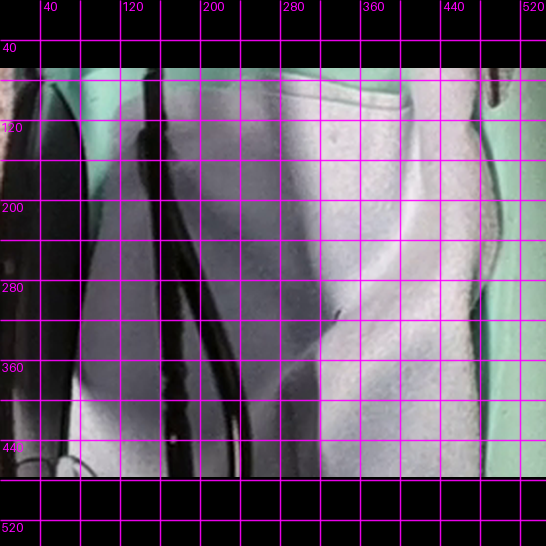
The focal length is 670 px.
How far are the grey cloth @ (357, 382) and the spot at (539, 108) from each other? 43 millimetres.
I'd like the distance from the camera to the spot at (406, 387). 85 millimetres.
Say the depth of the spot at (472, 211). 84 millimetres.
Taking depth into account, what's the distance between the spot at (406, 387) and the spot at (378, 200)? 27 millimetres.
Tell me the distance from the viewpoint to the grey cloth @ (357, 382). 89 millimetres.
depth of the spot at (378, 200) 96 millimetres.
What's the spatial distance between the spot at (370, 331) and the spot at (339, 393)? 10 millimetres.
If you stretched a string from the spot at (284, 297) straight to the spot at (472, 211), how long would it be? 31 millimetres.
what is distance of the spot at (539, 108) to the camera 81 millimetres.
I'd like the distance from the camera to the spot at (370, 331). 89 millimetres.
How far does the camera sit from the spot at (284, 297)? 101 millimetres.
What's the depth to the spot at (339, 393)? 91 millimetres.
